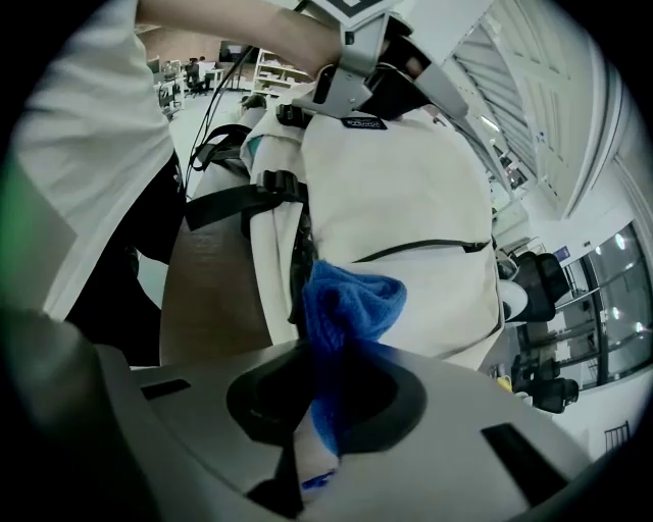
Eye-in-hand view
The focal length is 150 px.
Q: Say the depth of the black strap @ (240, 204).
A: 11.5 cm
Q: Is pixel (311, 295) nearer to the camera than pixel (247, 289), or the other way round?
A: pixel (311, 295)
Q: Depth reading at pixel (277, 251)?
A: 12.4 cm
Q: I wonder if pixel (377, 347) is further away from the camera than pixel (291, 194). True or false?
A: false
